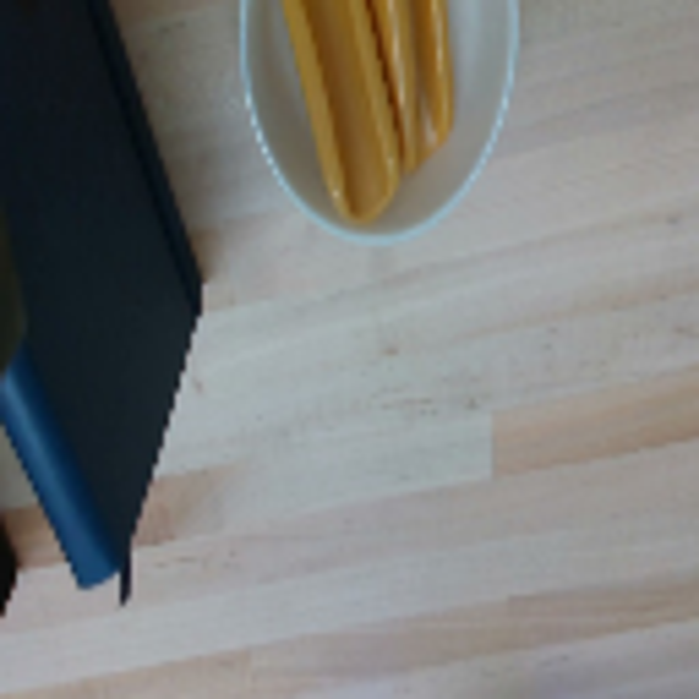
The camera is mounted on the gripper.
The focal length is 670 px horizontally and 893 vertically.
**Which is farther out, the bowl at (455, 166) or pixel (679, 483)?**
Pixel (679, 483).

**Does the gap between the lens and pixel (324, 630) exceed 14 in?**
Yes.

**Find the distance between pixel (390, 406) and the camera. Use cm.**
38.3 cm.

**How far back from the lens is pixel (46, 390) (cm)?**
21.0 cm.

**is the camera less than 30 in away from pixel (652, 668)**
Yes.

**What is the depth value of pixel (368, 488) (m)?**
0.404 m.

